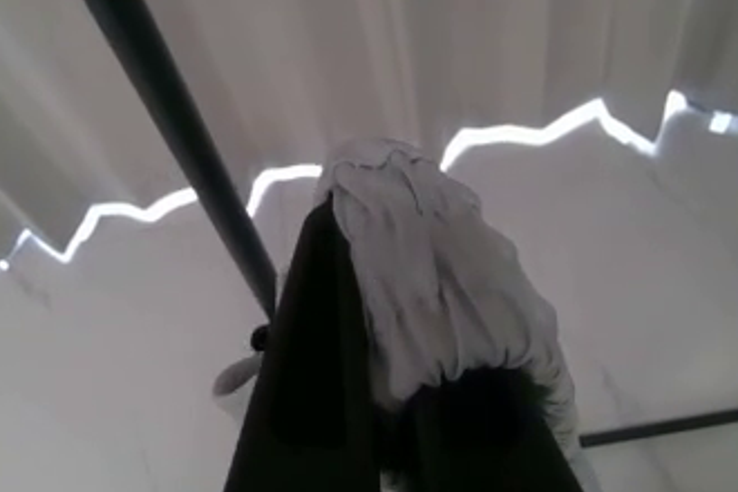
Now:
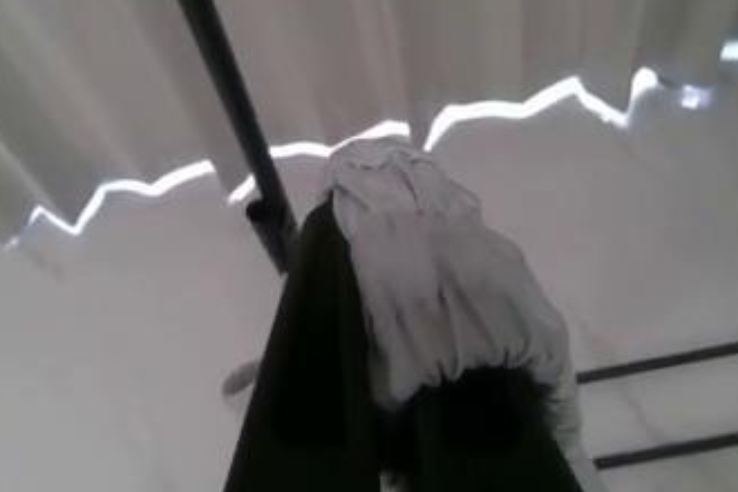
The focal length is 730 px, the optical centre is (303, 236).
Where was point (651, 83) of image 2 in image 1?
[681, 107]
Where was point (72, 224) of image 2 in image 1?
[62, 250]
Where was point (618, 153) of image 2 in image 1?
[643, 184]
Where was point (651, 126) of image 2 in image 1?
[681, 154]
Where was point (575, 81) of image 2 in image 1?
[599, 104]
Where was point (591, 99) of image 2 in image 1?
[615, 124]
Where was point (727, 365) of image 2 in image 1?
out of view
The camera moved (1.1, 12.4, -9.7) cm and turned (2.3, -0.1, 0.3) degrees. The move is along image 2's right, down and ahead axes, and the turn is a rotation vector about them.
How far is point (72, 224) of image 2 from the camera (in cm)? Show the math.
Same point in image 1: (62, 250)
Lens distortion: small
Without the rotation = (62, 250) rotated by (-2.3, 0.1, -0.3) degrees = (63, 281)
Parallax in y = 281 - 224 = 57 px
Pixels from centre = 281 - 236 = 45 px
Depth = (focal length * move down - pixels from centre * move ahead) / parallax = (730 * 12.4 - 45 * (-9.7)) / 57 = (9052 - (-436.5)) / 57 = 9488.5 / 57 = 166.5 cm
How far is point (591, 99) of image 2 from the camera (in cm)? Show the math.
Same point in image 1: (615, 124)
Lens distortion: small
Without the rotation = (615, 124) rotated by (-2.3, 0.1, -0.3) degrees = (614, 152)
Parallax in y = 152 - 99 = 53 px
Pixels from centre = 152 - 236 = -84 px
Depth = (focal length * move down - pixels from centre * move ahead) / parallax = (730 * 12.4 - (-84) * (-9.7)) / 53 = (9052 - 814.8) / 53 = 8237.2 / 53 = 155.4 cm
